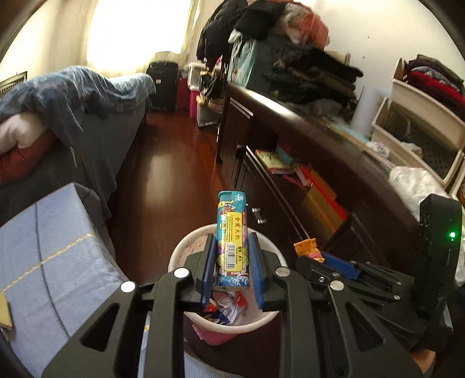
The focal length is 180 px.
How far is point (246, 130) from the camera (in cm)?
83.7
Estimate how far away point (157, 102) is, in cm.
206.9
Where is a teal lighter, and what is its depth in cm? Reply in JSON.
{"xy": [232, 233], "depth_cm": 11.8}
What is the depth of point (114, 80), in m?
0.714
